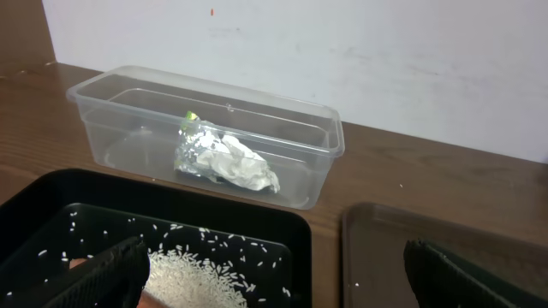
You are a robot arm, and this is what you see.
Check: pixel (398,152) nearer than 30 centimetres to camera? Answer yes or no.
no
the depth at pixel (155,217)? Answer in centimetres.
30.0
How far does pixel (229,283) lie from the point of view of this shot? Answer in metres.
0.253
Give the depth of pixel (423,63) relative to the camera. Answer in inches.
21.6
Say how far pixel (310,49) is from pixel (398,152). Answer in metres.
0.269
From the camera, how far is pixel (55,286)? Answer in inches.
2.4
